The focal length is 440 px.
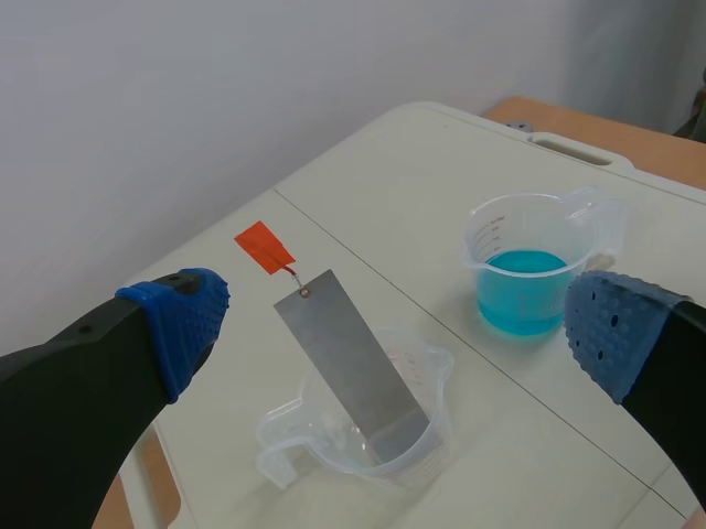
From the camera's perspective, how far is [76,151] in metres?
0.58

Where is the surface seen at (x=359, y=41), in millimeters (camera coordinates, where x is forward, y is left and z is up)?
(735, -5, 397)

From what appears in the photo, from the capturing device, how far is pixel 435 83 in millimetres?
873

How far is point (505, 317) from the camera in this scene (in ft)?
1.13

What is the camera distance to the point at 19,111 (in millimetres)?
526

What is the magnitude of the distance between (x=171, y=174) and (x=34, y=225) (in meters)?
0.20

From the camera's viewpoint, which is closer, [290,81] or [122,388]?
[122,388]

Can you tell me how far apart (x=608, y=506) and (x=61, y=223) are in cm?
70.4

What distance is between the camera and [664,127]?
64.34 inches

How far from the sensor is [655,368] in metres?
0.08

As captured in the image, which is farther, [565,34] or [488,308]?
[565,34]

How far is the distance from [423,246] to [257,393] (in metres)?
0.22

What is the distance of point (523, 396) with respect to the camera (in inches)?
12.73

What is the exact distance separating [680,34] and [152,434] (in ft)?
5.99

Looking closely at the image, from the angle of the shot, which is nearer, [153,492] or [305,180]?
[153,492]

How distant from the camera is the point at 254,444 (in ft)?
1.17

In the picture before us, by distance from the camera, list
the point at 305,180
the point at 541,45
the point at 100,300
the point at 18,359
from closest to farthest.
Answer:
the point at 18,359 < the point at 305,180 < the point at 100,300 < the point at 541,45

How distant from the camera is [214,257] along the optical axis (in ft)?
1.79

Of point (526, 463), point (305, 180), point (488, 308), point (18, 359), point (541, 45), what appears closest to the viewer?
point (18, 359)

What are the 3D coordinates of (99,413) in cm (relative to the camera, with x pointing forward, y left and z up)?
(7.4, 4.4, -2.4)

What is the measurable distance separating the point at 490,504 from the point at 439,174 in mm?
374

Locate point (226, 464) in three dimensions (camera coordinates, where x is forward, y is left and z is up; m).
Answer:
(0.349, 0.105, -0.155)

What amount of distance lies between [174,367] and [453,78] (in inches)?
37.01
